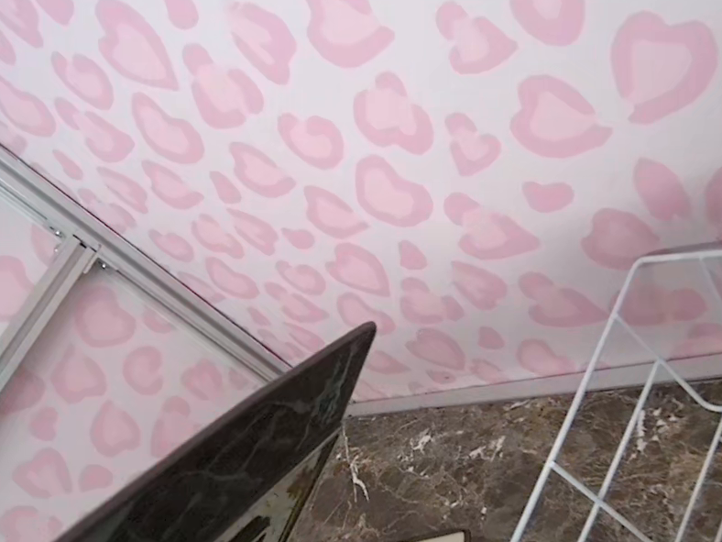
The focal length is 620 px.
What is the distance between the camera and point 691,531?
41.1 centimetres

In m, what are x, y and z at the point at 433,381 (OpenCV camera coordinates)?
(0.091, 0.129, 0.748)

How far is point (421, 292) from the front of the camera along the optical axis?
62.2 centimetres

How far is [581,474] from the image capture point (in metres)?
0.509

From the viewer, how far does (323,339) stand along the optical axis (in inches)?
31.03

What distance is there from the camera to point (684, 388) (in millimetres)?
472

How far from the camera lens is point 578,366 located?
0.602 m

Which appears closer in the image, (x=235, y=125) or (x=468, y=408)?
(x=235, y=125)

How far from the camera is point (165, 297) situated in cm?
81.4

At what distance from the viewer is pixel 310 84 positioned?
1.617 feet

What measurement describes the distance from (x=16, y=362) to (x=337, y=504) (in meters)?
0.397

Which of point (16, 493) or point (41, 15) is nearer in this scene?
point (41, 15)

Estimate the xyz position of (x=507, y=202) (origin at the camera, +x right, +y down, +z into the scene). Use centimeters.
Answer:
(11.5, -4.7, 49.1)

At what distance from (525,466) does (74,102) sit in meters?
0.538

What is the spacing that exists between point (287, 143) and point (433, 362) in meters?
0.298

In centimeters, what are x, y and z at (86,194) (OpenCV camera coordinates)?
(-31.7, -7.7, 75.1)

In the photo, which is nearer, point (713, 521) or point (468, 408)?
point (713, 521)

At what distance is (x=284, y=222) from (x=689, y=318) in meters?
0.380

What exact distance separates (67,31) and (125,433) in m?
0.433

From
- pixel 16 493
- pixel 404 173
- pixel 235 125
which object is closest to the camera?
pixel 404 173

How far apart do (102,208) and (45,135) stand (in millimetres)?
98

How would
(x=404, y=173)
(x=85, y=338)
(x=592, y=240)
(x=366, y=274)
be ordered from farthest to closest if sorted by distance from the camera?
1. (x=85, y=338)
2. (x=366, y=274)
3. (x=404, y=173)
4. (x=592, y=240)

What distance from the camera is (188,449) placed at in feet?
0.666
